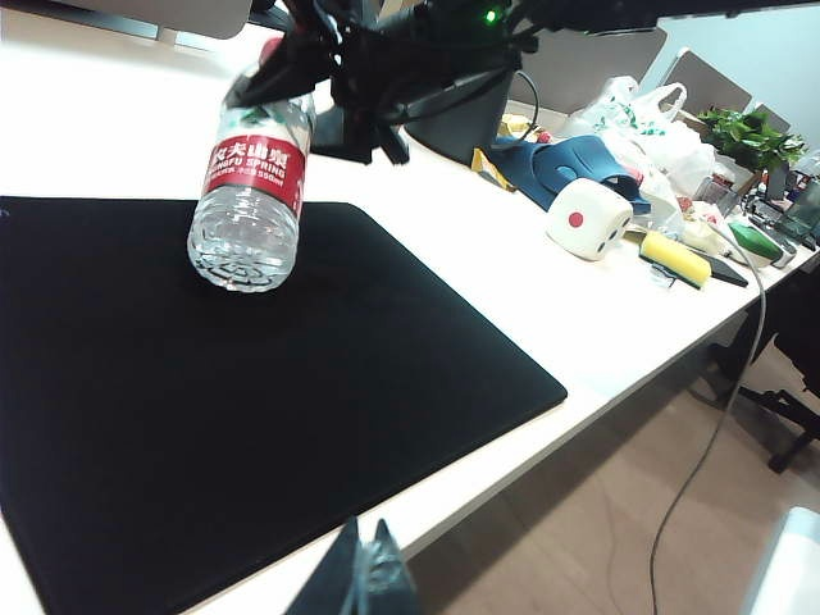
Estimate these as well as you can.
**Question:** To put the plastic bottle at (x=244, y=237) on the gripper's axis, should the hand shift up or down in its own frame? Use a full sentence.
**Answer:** In the gripper's own frame, the vertical direction toward the plastic bottle at (x=244, y=237) is down.

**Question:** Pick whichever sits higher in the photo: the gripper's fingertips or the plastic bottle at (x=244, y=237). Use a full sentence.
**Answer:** The plastic bottle at (x=244, y=237) is higher in the photo.

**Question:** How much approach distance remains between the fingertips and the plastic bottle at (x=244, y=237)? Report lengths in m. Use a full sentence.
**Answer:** The fingertips would come level with the plastic bottle at (x=244, y=237) after a forward move of 0.26 metres.

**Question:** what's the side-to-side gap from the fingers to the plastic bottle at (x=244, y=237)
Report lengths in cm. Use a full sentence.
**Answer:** Relative to the jaws, the side-to-side position of the plastic bottle at (x=244, y=237) is 10 centimetres to the left.

